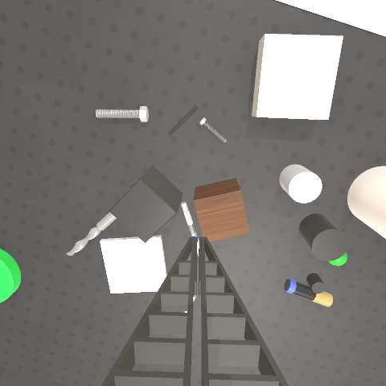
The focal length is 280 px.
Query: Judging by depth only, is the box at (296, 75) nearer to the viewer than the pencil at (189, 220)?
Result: Yes
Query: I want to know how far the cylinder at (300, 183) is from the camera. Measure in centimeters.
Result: The cylinder at (300, 183) sits about 31.5cm away.
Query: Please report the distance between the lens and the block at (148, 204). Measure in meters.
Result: Approximately 0.302m.
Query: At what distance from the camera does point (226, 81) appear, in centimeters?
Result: About 32.7cm from the camera.
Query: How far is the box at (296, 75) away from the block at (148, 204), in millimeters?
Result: Straight line: 205mm.
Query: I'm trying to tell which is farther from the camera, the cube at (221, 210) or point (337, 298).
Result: That would be point (337, 298).
